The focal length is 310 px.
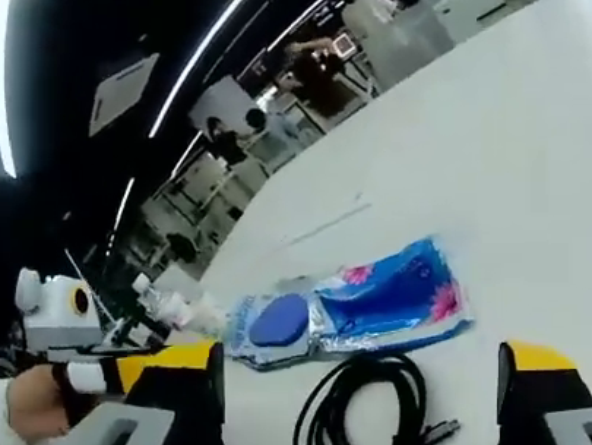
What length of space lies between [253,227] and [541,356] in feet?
2.80

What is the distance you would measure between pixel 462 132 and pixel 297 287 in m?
0.31

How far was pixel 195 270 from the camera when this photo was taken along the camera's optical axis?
4.88 meters

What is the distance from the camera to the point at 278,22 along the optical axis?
504.1cm

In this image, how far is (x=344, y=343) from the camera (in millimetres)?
247

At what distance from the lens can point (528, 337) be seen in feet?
0.46

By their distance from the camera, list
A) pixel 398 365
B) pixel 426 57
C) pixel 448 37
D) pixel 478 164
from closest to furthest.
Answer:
pixel 398 365
pixel 478 164
pixel 448 37
pixel 426 57

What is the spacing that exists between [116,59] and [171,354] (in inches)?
150.02

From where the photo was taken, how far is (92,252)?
4912 mm

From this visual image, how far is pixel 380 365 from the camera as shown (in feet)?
0.68

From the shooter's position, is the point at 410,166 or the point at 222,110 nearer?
the point at 410,166

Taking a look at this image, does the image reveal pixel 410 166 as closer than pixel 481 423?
No

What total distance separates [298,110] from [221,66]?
3.00m

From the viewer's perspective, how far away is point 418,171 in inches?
15.18

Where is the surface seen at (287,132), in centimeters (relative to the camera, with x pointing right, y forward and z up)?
(-10.6, 308.2, 91.7)

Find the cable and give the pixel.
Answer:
[363,422]

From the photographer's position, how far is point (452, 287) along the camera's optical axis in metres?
0.20

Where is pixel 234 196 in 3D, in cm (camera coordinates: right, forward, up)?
(-98.7, 486.4, 39.8)
